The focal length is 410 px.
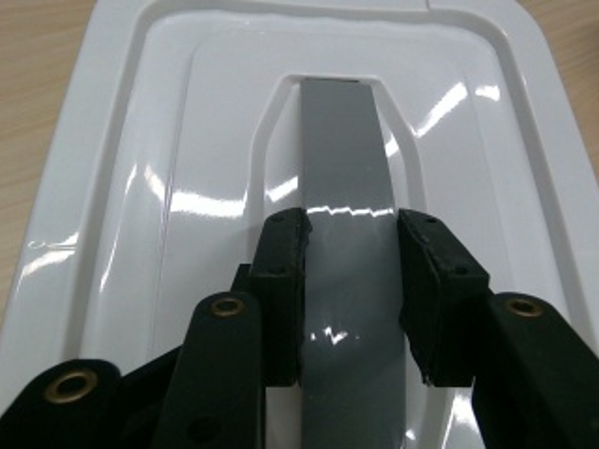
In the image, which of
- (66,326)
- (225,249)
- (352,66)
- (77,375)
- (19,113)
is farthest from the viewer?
(19,113)

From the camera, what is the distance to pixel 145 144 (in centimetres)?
17.3

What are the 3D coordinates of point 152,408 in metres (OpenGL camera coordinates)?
(-0.024, -0.030, -0.066)

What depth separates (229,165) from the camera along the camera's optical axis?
173 millimetres

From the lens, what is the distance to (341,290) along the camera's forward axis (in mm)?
101

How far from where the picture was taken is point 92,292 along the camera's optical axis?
0.135 meters

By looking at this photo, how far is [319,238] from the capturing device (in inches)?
4.32

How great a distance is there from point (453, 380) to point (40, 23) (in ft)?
1.217

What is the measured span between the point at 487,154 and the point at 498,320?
136 mm

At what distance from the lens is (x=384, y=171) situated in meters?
0.132

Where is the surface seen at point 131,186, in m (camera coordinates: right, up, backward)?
(-0.067, 0.015, -0.165)

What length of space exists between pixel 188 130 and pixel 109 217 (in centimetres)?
5.1

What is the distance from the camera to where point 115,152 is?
6.63 inches

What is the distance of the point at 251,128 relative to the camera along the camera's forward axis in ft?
0.591

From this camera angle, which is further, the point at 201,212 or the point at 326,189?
the point at 201,212

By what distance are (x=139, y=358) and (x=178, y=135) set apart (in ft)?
0.311

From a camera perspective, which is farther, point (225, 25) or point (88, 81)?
point (225, 25)
